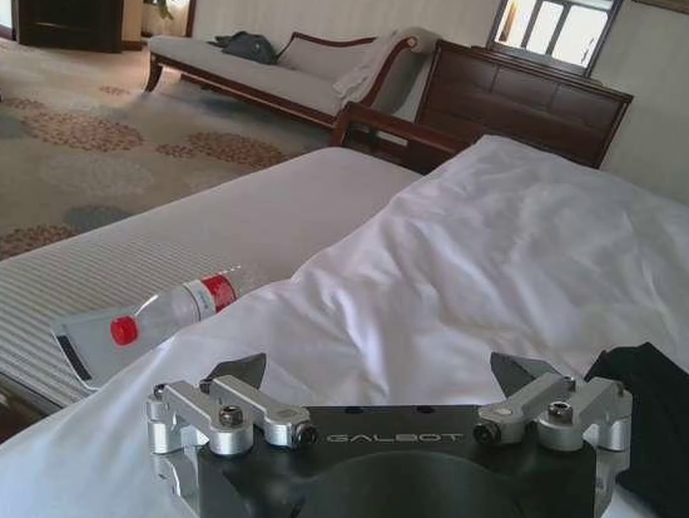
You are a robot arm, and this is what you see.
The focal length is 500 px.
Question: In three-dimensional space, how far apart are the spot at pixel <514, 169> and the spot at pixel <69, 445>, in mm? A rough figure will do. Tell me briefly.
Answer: Looks like 1182 millimeters.

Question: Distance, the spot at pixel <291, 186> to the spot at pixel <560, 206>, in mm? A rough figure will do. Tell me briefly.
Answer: Approximately 621 millimeters.

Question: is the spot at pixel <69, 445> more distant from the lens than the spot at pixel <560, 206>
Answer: no

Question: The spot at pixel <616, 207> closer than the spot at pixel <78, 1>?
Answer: yes

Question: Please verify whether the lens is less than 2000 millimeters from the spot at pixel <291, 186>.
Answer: yes

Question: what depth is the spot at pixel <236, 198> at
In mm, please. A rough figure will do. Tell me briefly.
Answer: About 1080 millimeters.

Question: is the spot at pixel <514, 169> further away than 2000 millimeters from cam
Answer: no

